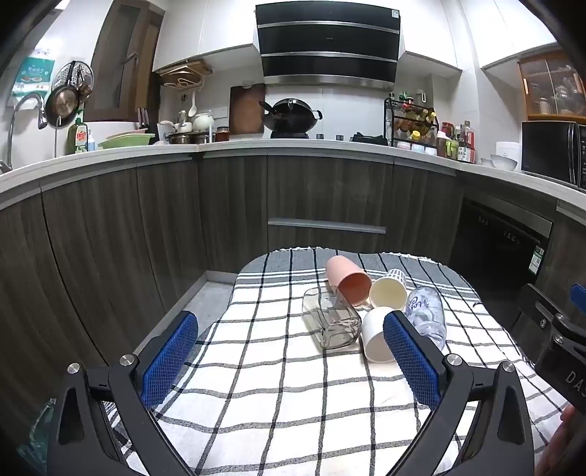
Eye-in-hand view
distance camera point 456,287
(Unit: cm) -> 44.6 cm.
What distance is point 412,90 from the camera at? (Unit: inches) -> 44.4 in.
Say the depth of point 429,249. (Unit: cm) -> 103.6 cm.
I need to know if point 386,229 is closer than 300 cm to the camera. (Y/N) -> Y.
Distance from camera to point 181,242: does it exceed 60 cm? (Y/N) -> Y.
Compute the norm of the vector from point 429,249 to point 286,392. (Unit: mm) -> 1105 mm.
